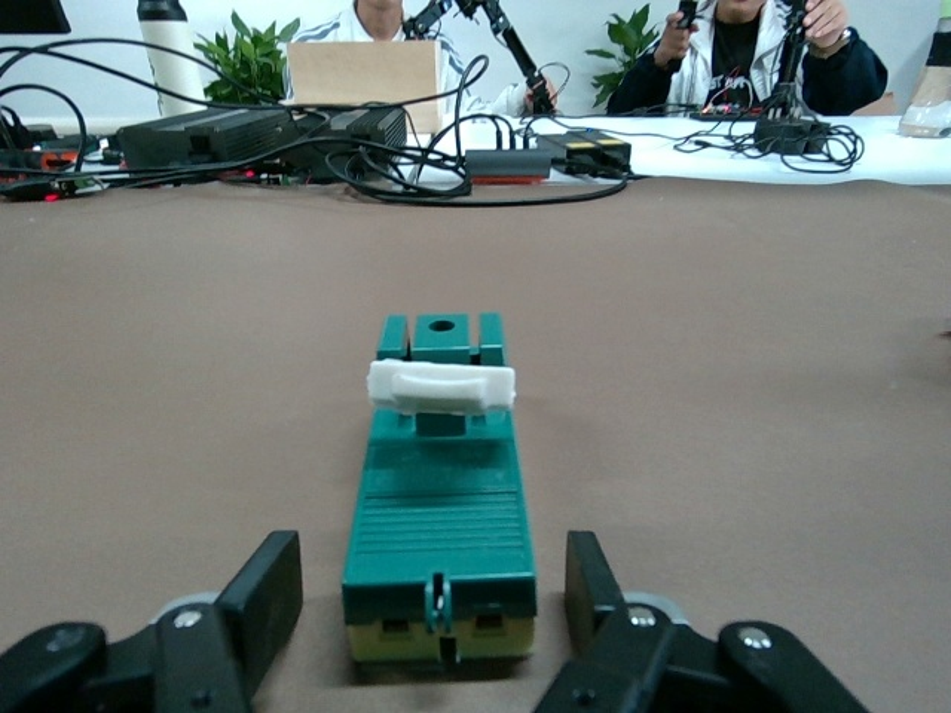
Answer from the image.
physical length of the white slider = 1.5 inches.
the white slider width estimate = 0.5 inches.
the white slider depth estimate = 5.8 inches.
